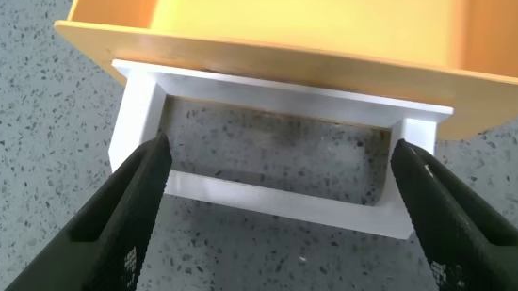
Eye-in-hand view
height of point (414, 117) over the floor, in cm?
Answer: 3.7 centimeters.
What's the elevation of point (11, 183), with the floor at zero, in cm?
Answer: 0.0 centimeters.
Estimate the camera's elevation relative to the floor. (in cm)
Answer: 16.7 centimeters.
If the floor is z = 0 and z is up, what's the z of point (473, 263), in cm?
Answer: 8.4 centimeters.
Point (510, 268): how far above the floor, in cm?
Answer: 9.1 centimeters.
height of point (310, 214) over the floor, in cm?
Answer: 3.2 centimeters.
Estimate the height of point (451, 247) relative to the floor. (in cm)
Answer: 7.6 centimeters.
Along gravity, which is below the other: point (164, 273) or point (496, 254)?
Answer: Point (164, 273).
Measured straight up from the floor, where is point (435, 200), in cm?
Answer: 7.0 centimeters.
